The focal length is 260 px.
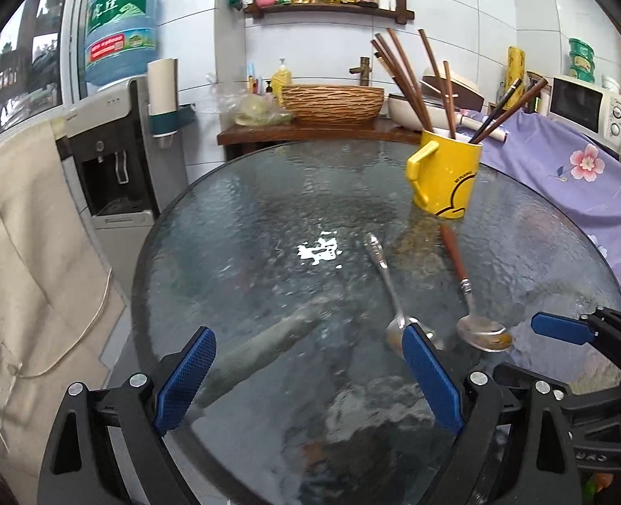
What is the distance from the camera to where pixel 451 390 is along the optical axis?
64 mm

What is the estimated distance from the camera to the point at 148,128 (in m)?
0.569

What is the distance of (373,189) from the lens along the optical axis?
1.199 feet

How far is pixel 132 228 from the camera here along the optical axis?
0.702m

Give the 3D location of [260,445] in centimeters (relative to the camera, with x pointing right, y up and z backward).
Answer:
(-2.8, -10.7, -10.9)

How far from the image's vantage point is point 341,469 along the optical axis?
0.099 metres

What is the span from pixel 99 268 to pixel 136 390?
102.3 centimetres

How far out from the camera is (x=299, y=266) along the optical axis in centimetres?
23.1

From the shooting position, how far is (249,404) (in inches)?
5.14

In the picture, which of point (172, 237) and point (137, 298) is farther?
point (172, 237)

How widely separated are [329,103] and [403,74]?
55.5cm

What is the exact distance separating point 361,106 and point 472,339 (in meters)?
0.808

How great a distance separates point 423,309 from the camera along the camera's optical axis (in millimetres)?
187

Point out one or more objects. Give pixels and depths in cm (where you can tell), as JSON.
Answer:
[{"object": "round glass table", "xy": [269, 209]}, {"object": "all-metal spoon", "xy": [383, 273], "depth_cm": 21.9}, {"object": "purple floral cloth", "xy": [580, 176]}, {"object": "brown handle", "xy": [453, 254], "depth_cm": 23.0}, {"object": "woven basket", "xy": [331, 101], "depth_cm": 71.5}, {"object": "yellow mug", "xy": [445, 175], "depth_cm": 27.0}]

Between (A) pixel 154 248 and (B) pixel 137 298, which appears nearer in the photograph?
(B) pixel 137 298

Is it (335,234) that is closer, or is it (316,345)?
(316,345)

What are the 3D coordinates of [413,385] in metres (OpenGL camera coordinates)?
(0.066, -0.085, -0.137)

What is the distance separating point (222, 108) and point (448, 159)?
2.464 feet
